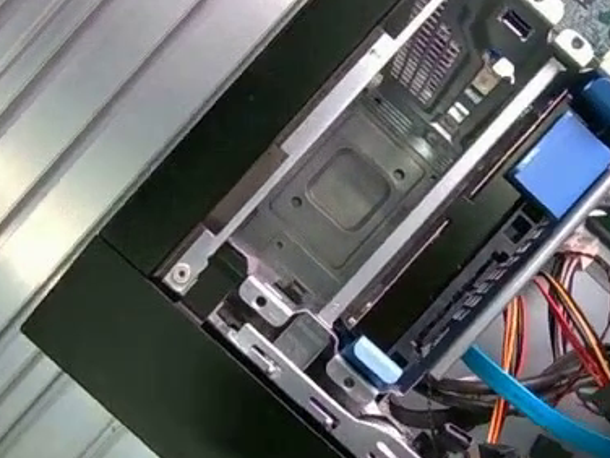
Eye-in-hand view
Camera-to-point at (291,390) range in inches? No need to be exact.
7 inches
Camera-to-disk located at (482,285) range in inches? No need to be exact.
8 inches
Camera-to-point at (528,124) range in inches? No need to be exact.
8 inches
Camera-to-point at (528,234) range in inches? No need to be exact.
8 inches
Camera-to-point at (555,272) range in inches? No need to be exact.
13 inches
Camera-to-point at (189,276) range in inches? No need to be exact.
7 inches
From the point at (372,138), how far is the disk located at (482,285) in inches? No need to be exact.
7 inches
